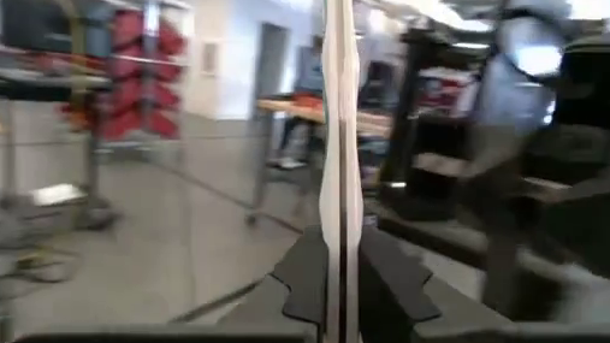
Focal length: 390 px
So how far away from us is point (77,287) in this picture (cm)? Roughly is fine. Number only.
207
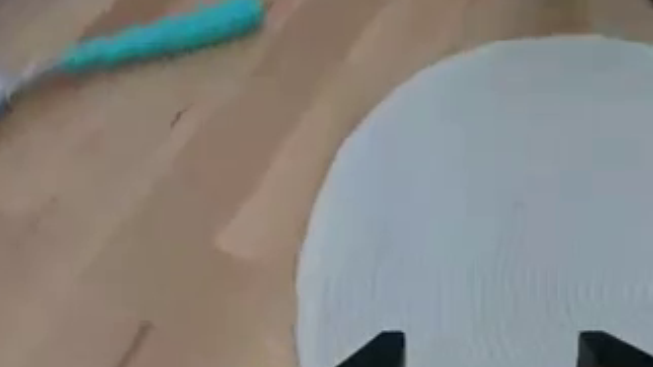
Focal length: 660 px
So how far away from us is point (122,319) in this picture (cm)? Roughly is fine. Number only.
31
